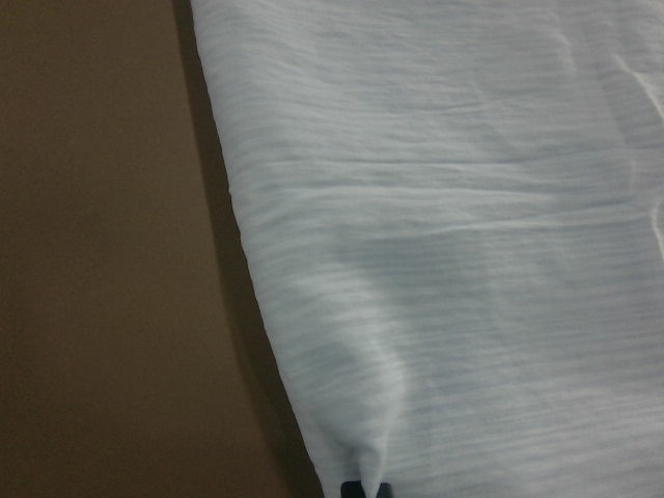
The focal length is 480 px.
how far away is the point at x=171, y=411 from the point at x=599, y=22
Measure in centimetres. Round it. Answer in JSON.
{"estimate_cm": 25}
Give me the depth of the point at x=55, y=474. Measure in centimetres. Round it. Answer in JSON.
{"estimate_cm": 16}
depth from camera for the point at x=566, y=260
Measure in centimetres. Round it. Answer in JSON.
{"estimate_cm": 20}
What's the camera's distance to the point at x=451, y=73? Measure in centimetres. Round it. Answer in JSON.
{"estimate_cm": 21}
